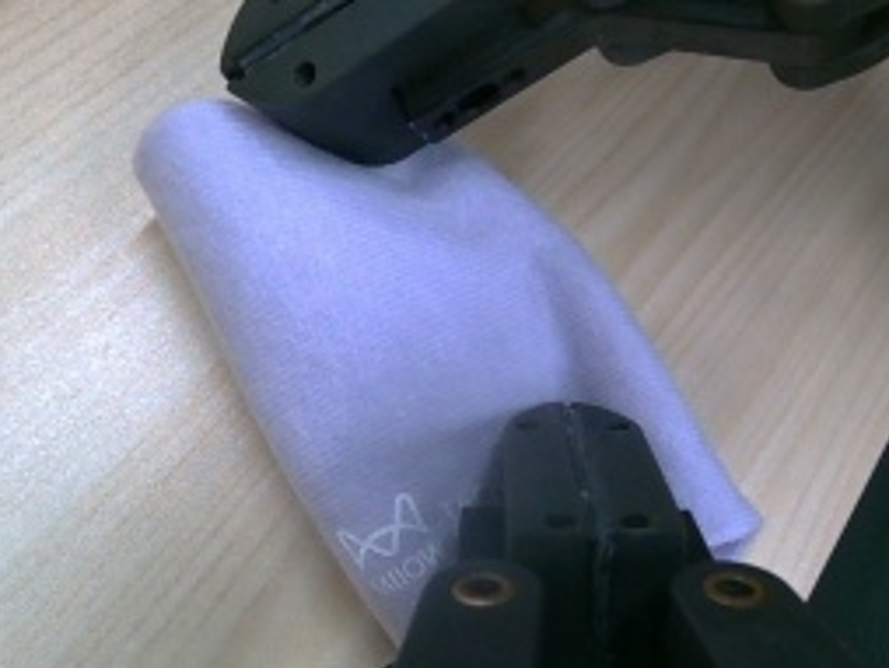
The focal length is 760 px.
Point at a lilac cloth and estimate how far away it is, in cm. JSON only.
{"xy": [418, 313], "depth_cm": 9.0}
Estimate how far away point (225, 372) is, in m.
0.114
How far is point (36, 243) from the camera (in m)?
0.106
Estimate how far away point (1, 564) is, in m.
0.098
